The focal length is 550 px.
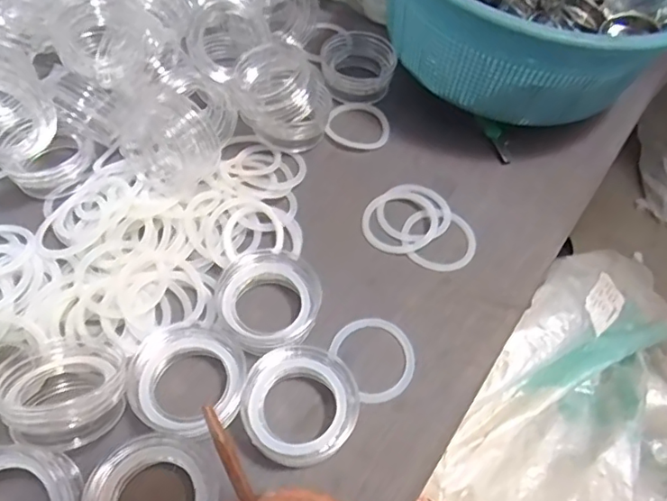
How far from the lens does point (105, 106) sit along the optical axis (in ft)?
1.409

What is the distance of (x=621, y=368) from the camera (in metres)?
0.832

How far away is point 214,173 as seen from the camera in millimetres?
436

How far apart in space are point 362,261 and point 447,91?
175mm

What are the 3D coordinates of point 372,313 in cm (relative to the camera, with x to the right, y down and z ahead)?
(2.8, 4.4, 38.8)

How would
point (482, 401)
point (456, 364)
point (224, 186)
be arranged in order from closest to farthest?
point (456, 364) < point (224, 186) < point (482, 401)

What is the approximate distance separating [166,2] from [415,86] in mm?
226

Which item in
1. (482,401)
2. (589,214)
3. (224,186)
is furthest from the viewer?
(589,214)

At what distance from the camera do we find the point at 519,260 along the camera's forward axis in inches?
16.73

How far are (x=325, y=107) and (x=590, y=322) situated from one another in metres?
0.517

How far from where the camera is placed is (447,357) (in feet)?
1.239

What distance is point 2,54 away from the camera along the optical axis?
422 mm

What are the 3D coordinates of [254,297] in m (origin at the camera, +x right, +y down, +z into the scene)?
(-0.056, 0.034, 0.390)

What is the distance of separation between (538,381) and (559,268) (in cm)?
16.0

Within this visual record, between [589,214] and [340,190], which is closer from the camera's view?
[340,190]

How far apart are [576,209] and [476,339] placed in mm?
158

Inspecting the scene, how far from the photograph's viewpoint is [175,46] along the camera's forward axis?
0.441m

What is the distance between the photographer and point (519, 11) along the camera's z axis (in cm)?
52.3

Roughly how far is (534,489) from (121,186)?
24.81 inches

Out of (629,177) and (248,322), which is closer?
(248,322)

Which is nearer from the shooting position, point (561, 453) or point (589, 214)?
point (561, 453)

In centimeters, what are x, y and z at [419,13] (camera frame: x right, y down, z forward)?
(6.9, -19.2, 44.1)

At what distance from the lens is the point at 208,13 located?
0.470m
